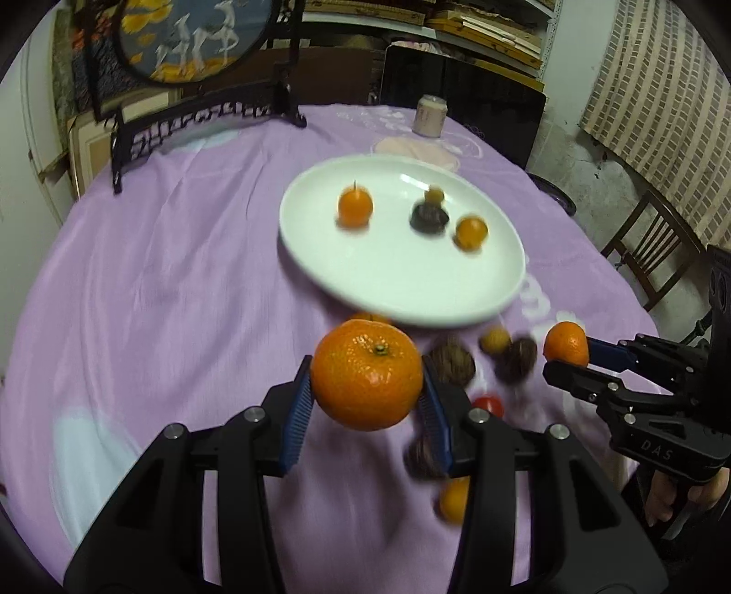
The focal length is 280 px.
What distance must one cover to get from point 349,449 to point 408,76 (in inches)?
51.08

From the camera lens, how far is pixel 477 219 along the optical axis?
10.87 inches

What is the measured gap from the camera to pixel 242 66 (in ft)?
2.569

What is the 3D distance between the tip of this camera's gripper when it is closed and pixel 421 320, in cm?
7.4

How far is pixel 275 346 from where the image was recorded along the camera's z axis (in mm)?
195

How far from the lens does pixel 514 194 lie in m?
0.411

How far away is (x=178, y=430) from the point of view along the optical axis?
0.198 ft

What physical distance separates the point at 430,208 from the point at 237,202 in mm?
220

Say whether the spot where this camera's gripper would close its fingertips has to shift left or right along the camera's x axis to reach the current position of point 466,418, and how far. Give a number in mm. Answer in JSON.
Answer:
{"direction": "right", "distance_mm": 29}

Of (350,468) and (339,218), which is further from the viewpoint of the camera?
(339,218)

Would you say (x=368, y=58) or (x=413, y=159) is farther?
(x=368, y=58)

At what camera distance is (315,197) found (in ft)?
0.959

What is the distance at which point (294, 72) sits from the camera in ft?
2.872

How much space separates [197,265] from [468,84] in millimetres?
1384

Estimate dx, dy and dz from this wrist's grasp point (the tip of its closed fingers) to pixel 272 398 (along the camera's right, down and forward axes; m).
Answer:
(-0.030, 0.000, -0.047)

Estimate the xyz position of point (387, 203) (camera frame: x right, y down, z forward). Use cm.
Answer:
(2.6, -10.4, 32.4)

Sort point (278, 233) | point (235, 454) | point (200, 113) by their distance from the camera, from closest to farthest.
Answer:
1. point (235, 454)
2. point (278, 233)
3. point (200, 113)

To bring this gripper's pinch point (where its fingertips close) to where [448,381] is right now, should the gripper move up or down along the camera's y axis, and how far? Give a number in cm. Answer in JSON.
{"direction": "down", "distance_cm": 2.7}

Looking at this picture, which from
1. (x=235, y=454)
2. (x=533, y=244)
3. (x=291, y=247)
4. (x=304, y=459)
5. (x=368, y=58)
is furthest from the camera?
(x=368, y=58)

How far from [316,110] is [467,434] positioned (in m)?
0.693

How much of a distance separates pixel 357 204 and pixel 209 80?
405mm

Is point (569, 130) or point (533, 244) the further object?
point (569, 130)

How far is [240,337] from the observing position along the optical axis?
0.194 m

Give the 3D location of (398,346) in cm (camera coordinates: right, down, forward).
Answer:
(1.2, 2.1, 10.4)

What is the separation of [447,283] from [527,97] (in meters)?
1.548

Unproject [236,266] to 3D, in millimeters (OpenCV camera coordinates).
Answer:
(-117, -22, 236)

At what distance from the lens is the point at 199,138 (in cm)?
42.1
